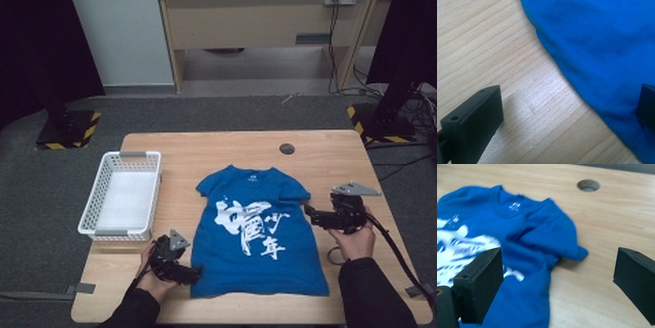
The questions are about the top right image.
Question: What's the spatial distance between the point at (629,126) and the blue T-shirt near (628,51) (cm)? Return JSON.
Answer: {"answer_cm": 4.9}

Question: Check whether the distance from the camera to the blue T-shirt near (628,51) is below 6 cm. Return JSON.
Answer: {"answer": false}

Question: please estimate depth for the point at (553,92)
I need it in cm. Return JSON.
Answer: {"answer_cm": 10.5}

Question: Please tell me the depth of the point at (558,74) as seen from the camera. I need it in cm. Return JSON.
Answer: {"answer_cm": 10.9}

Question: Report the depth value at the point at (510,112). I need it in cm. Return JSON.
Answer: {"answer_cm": 10.3}

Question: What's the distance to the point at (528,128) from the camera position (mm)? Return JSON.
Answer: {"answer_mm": 98}

